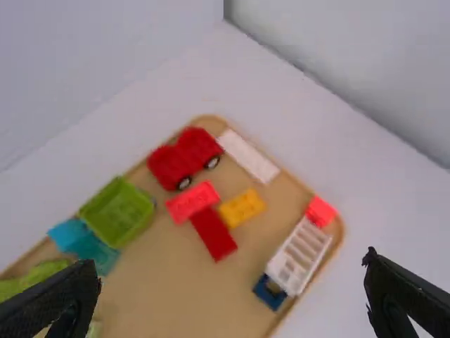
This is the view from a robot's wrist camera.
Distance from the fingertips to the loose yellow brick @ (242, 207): 251 millimetres.
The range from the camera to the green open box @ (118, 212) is 339 millimetres.
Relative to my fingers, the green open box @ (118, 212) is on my left.
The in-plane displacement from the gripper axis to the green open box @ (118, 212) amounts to 140 millimetres to the left and 122 millimetres down.
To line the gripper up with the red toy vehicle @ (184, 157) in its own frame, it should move 63 millimetres to the left and 73 millimetres down.
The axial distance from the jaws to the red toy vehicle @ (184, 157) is 270 millimetres.
